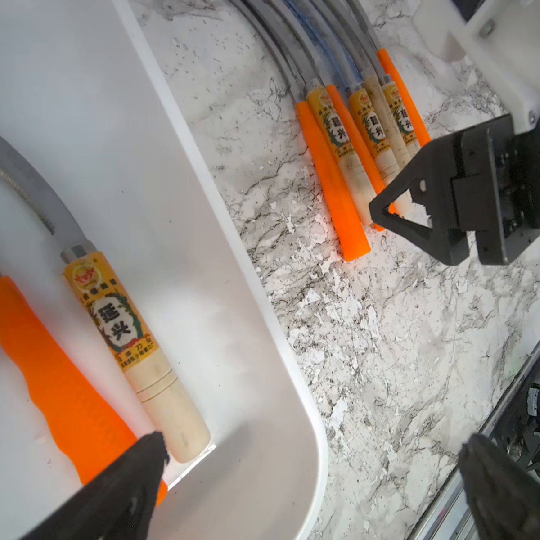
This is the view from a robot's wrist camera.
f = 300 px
**To grab the wooden-handled sickle seen at [132, 340], do I steer left or right?**
Going by the photo, left.

**Report the depth value at the wooden-handled sickle seen at [132, 340].**
It's about 17.4cm away.

**How much do the fingers need to go left or right to get in line with the orange-handled sickle seen at [59, 373]?**
13.2cm left, approximately.

**How far past the fingertips, in the pointing direction, is the orange-handled sickle seen at [59, 373]?**
It's 5.9cm.

